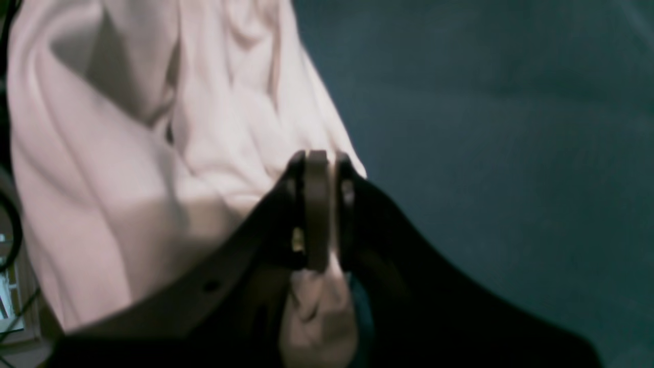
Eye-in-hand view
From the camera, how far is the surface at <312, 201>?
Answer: Approximately 9.3 cm.
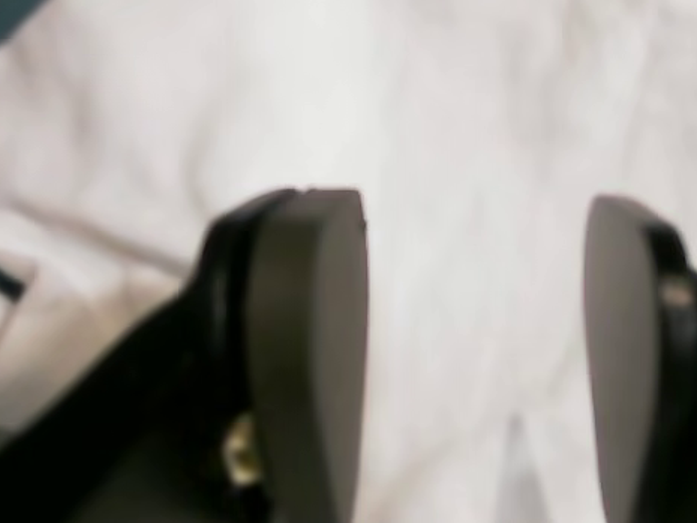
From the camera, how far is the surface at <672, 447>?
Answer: Approximately 8.3 cm.
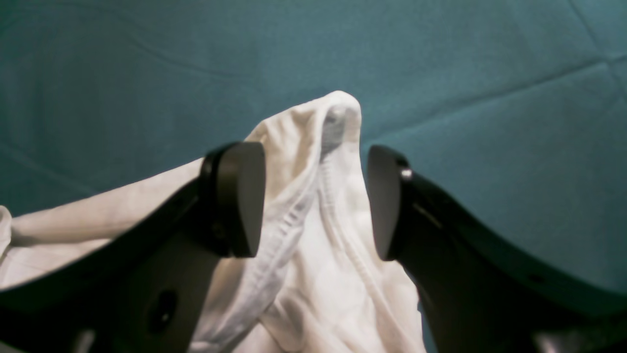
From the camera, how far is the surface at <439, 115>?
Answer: Approximately 20.1 cm.
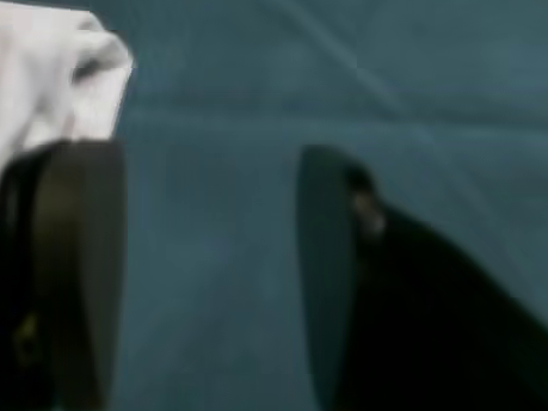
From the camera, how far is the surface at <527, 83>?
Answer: Approximately 22.4 cm.
